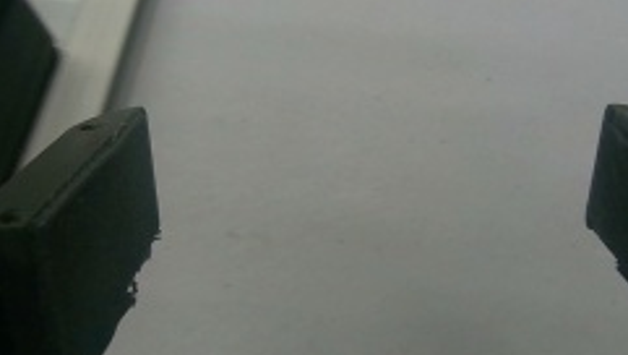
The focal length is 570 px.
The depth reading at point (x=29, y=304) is 6.9cm.
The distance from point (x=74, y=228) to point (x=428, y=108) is 11.5cm.
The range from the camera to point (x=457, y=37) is 17.8cm.
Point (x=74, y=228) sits 7.5cm from the camera.
